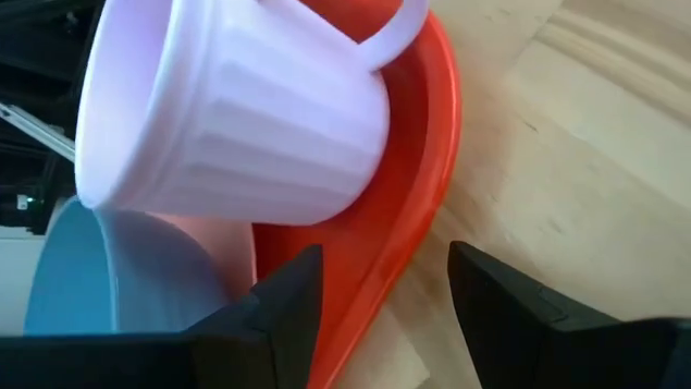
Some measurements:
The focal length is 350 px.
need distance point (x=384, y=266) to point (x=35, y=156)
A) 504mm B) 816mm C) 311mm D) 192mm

B)

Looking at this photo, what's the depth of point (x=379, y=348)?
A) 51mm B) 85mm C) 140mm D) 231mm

C)

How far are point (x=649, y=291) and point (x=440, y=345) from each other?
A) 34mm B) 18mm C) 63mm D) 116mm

C)

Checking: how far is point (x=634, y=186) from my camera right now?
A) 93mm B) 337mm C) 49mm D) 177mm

A)

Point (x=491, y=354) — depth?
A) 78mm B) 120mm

A)

